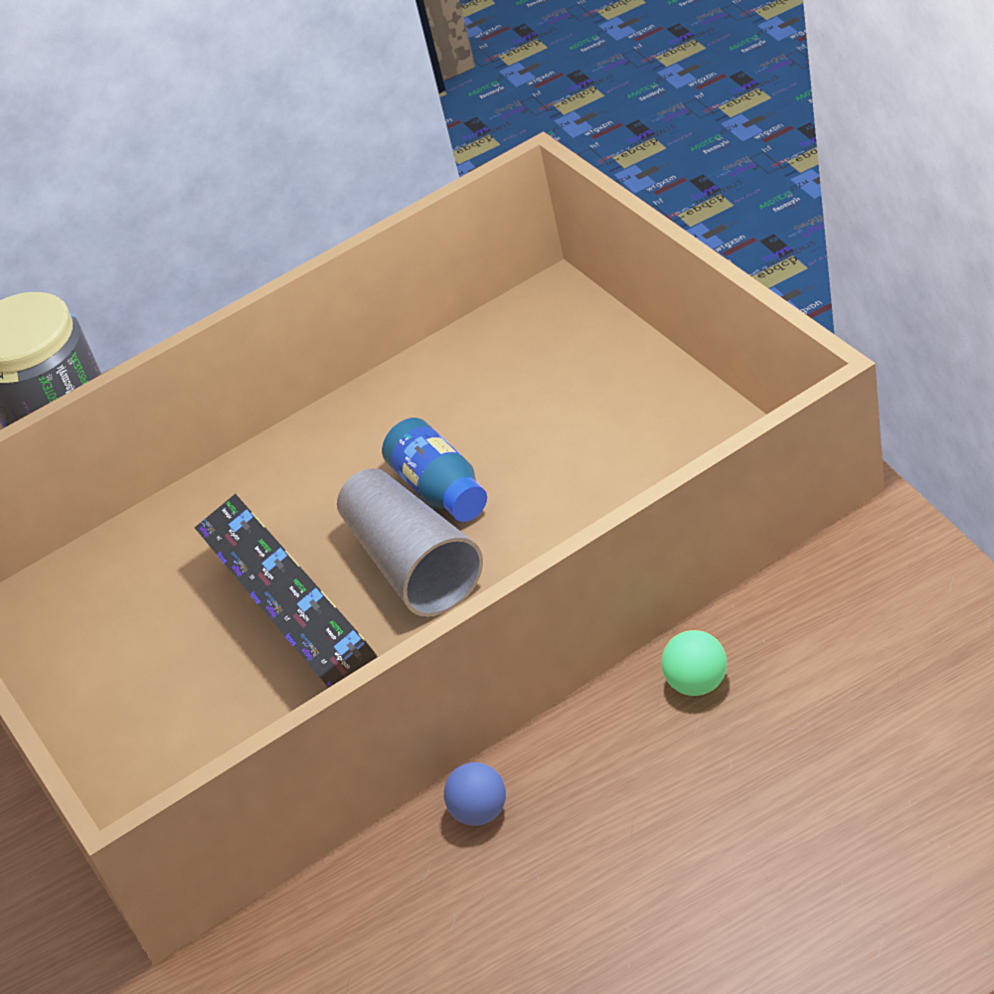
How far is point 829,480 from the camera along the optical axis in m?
1.36

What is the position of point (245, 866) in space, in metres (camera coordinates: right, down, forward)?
(-0.158, 0.231, 1.231)

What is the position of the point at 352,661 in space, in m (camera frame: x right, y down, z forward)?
(-0.097, 0.110, 1.319)

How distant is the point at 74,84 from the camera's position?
6.064ft

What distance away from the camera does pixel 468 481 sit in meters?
1.43

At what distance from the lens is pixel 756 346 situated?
4.685ft

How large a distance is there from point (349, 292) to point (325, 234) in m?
0.55

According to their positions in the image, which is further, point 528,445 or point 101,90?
point 101,90

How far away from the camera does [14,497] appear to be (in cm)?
147.0

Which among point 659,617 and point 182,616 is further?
point 182,616

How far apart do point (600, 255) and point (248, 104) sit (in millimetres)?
528

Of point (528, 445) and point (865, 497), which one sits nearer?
point (865, 497)

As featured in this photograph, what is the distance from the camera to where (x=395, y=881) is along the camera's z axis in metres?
1.24

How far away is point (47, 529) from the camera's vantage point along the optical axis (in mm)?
1503

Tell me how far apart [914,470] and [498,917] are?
3.295 feet

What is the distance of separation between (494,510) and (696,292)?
0.728 feet

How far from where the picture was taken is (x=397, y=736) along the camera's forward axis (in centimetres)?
124.7
